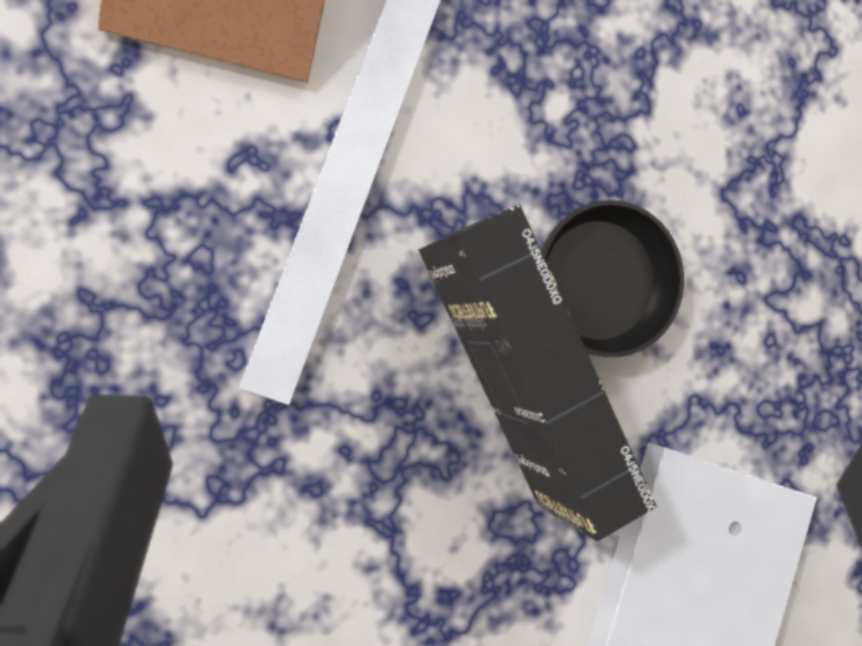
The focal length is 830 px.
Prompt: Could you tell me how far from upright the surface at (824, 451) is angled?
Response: roughly 90°

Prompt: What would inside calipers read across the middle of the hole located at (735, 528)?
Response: roughly 0.6 centimetres

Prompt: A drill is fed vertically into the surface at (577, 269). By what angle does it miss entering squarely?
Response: roughly 0°

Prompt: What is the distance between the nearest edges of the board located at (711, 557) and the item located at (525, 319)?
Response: roughly 2.0 centimetres

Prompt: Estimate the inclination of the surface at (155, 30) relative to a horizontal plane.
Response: roughly 30°

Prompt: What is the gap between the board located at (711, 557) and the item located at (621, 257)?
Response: roughly 3.8 centimetres

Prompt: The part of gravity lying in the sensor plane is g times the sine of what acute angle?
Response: roughly 13°

